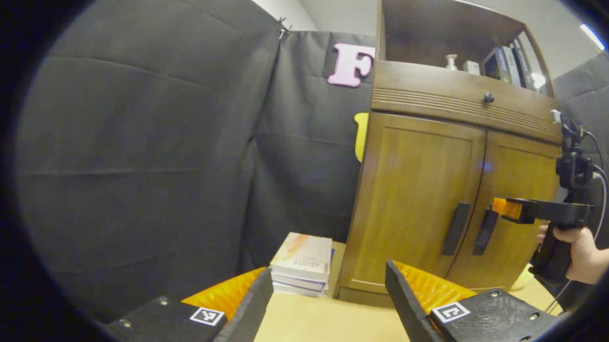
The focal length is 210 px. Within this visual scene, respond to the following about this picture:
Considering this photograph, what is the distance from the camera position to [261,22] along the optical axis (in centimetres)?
90.7

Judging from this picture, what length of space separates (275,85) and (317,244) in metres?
0.930

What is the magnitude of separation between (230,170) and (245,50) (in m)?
0.690

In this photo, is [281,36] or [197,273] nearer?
[197,273]

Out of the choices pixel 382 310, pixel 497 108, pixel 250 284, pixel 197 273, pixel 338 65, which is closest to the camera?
pixel 250 284

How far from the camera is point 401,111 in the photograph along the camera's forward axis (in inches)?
16.17

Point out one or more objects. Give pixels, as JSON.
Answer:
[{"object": "pale wooden counter", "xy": [332, 339]}]

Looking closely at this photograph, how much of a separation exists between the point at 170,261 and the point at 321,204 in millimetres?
787

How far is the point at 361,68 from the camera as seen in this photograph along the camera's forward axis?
990 mm

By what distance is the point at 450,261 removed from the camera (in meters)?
0.371

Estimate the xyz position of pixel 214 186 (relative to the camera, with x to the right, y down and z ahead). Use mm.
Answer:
(-392, 78, 851)

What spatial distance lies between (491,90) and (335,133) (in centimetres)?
77.1

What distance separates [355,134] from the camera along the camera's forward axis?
1.003 m

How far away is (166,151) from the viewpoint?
0.637m

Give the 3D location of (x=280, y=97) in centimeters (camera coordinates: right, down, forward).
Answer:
(-13.6, -44.2, 105.3)

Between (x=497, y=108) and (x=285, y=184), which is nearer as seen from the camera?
(x=497, y=108)

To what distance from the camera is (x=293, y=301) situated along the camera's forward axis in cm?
49.4

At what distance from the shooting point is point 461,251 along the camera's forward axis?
36.1 centimetres
